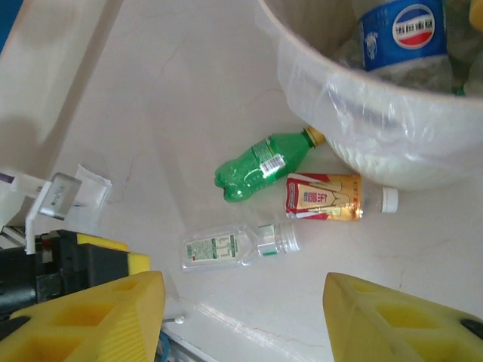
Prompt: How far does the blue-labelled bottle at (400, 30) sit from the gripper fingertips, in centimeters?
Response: Approx. 19.9 cm

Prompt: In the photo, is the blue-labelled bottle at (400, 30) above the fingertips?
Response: Yes

